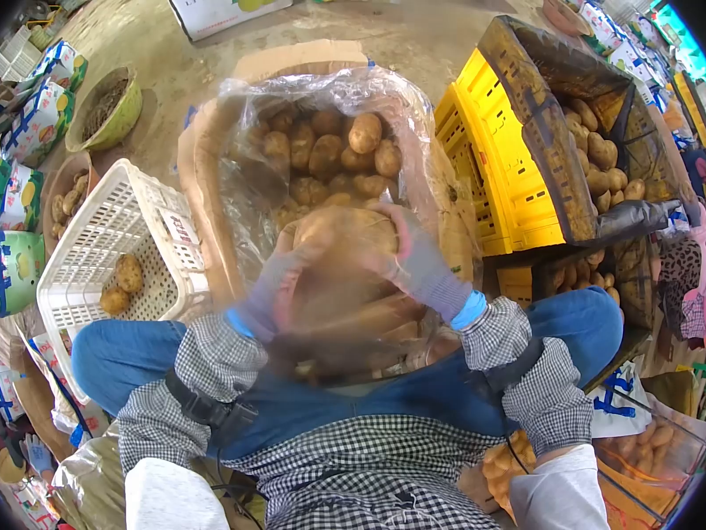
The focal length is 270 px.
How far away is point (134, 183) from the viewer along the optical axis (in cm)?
37.4

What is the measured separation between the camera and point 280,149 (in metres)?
0.53

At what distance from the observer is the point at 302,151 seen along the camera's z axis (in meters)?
0.57

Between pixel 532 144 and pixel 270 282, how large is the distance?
17.24 inches

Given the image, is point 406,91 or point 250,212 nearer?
point 406,91

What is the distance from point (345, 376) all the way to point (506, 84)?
0.75 m

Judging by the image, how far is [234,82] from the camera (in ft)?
1.33

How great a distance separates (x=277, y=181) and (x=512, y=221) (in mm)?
491

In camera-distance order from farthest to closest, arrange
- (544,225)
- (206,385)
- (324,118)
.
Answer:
(324,118)
(544,225)
(206,385)

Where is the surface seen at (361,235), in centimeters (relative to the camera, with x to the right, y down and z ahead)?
(0.9, -3.0, 28.0)

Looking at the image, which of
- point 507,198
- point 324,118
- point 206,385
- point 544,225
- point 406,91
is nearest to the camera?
point 206,385

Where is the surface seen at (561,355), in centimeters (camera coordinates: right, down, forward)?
(24.1, 10.4, 23.1)

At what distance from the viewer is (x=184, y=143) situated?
1.512ft

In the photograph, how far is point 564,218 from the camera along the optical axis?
31.1cm

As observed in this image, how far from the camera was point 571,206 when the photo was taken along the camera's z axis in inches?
11.31

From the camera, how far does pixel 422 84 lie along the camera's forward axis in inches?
28.60

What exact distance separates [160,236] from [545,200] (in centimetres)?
65.6

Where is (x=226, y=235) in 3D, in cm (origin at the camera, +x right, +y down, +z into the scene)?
(-22.3, -5.3, 44.3)

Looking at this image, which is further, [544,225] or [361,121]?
[361,121]

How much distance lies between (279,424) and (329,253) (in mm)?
263

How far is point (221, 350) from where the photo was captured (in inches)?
9.76

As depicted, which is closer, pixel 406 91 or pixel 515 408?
pixel 515 408

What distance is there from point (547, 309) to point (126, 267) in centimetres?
96.6
